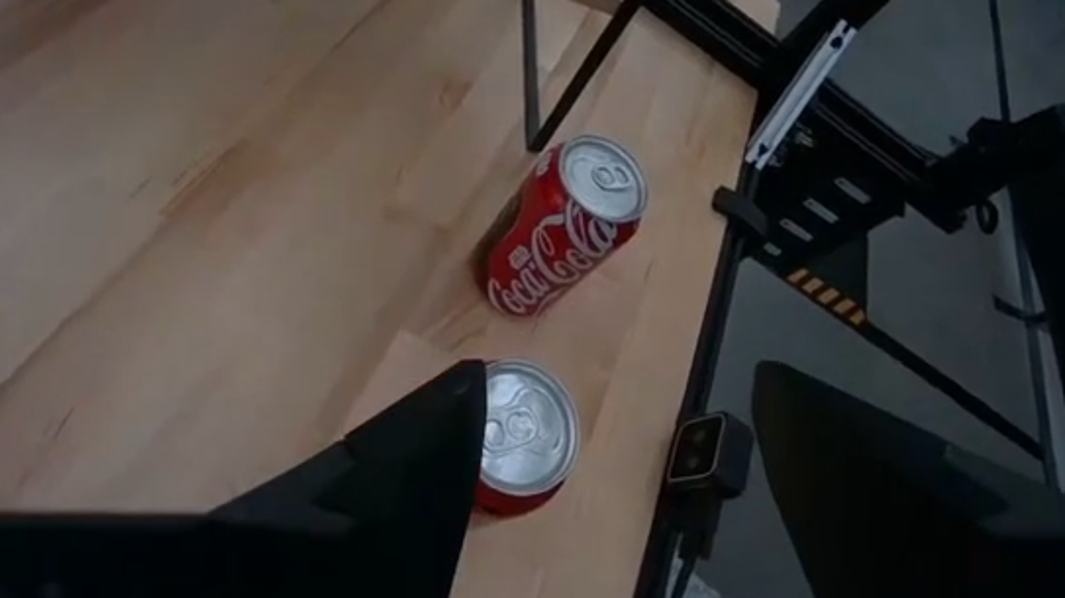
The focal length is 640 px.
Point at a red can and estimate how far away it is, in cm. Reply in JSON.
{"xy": [520, 436], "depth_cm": 25.2}
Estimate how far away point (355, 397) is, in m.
0.35
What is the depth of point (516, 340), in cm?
41.1
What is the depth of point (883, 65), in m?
2.77
